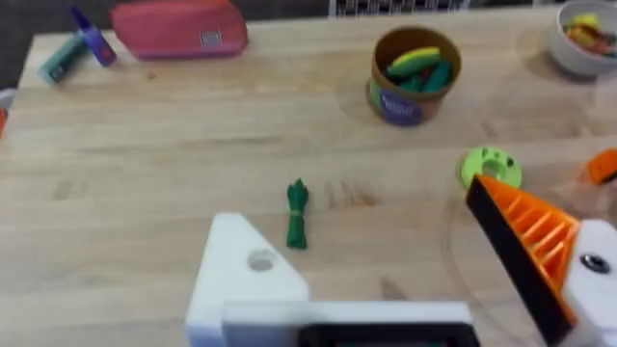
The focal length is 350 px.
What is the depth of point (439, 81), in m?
0.578
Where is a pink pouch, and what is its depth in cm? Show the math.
Position in the image: (170, 29)
Edges: (115, 31), (246, 27)
Apparent size = sqrt((246 - 115)**2 + (31 - 27)**2) = 131 px
Real size ~ 24.3 cm
Distance = focal length * real size / apparent size = 350 * 24.3 / 131 = 64.9 cm
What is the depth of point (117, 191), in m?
0.568
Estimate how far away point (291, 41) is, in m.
0.745
